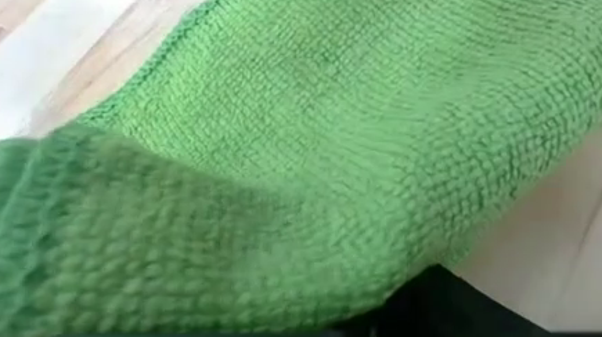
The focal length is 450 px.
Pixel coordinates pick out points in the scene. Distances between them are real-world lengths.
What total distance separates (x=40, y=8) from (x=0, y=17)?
0.066 feet

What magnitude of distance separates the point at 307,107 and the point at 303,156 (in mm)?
16

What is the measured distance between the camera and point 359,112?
0.110 meters

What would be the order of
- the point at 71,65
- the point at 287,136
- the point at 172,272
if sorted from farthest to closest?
the point at 71,65 → the point at 287,136 → the point at 172,272

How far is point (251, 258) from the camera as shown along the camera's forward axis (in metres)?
0.073

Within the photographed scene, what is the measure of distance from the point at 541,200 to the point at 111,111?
0.383 feet

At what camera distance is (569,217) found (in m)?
0.105

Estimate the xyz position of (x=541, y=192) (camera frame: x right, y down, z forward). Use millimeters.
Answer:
(60, 6, 109)

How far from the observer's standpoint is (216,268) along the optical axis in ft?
0.223

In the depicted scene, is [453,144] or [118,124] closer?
[453,144]

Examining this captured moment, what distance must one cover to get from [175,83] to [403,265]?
0.270 ft

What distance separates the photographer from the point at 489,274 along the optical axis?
10.4 centimetres

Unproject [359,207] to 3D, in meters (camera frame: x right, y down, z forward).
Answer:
(0.011, 0.007, 0.085)

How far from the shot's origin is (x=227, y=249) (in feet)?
0.237

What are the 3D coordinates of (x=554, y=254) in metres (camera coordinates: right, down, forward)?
(0.060, 0.020, 0.102)

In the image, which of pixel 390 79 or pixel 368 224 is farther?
pixel 390 79

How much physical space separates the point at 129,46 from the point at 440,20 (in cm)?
11.4

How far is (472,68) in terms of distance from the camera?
0.107m

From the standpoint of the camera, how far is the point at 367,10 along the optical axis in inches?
4.90

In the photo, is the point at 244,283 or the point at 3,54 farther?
the point at 3,54

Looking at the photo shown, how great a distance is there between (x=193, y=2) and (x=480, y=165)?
0.434 feet

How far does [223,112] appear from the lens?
12.0 centimetres

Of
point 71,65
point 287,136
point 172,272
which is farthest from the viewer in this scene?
point 71,65
